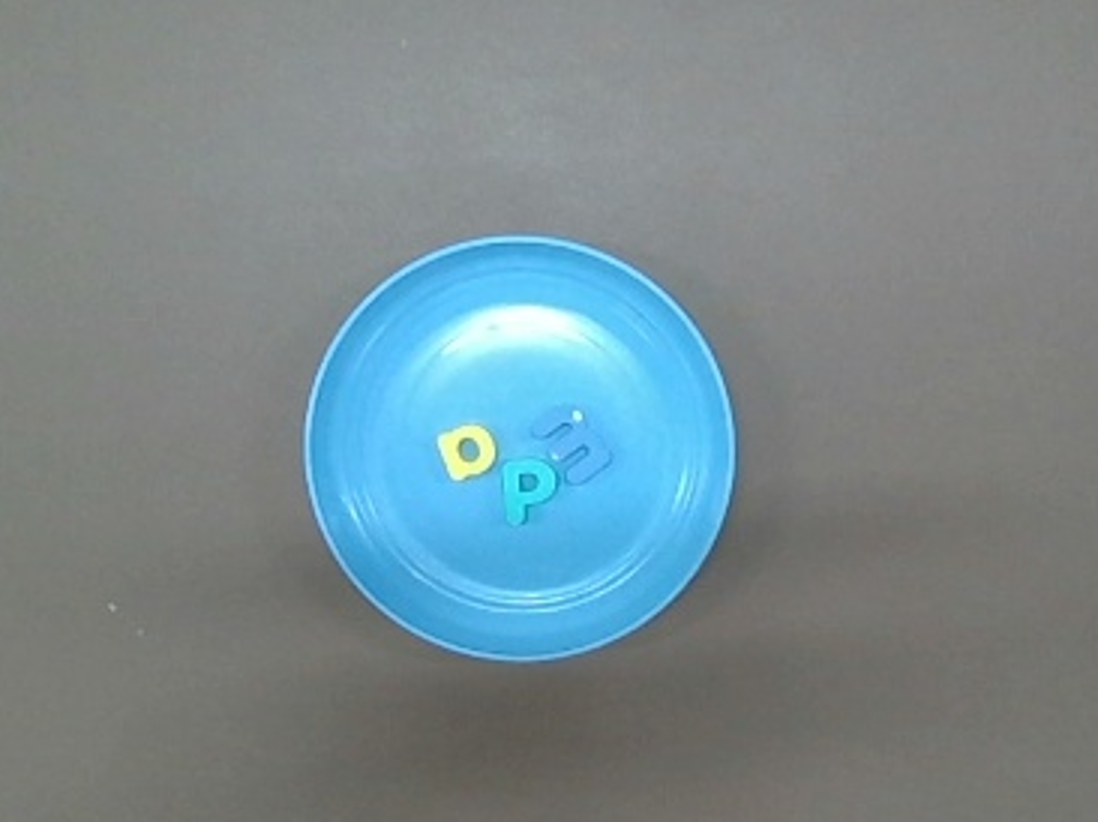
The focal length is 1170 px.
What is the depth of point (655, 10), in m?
0.542
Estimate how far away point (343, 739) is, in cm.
57.5
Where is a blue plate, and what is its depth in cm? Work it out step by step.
Location: (520, 436)
Opposite edges: (307, 450), (733, 450)
Span in pixels = 733 - 307 = 426 px
Actual span: about 19.7 cm
Depth = focal length * actual span / span in pixels = 1170 * 19.7 / 426 = 54.1 cm
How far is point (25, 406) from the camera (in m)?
0.552
